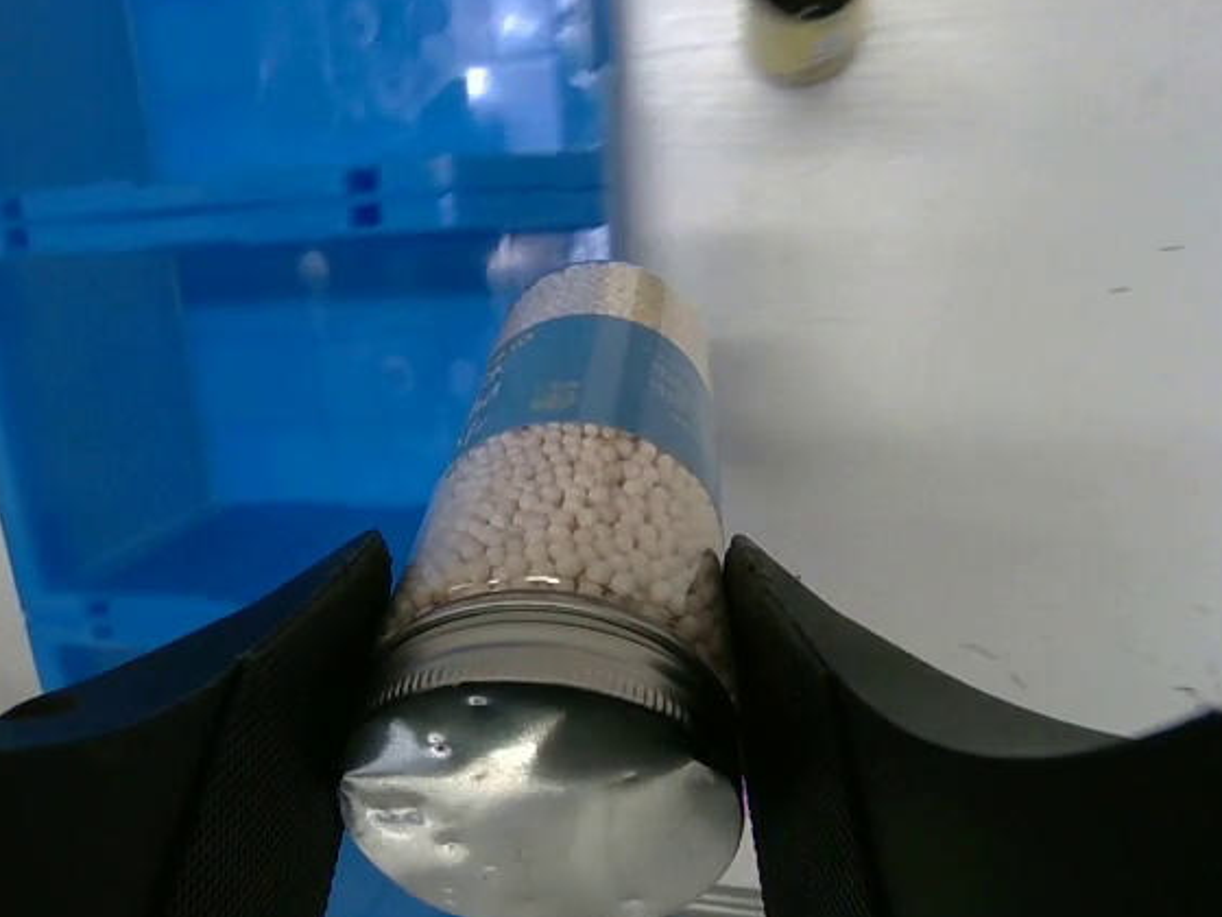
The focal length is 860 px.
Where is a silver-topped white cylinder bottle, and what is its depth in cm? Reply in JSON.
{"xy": [544, 780], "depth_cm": 10.3}
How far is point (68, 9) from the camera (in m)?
0.349
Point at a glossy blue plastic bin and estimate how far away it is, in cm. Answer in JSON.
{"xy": [337, 94], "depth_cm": 37.1}
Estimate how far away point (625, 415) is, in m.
0.148
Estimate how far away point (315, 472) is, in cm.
42.2
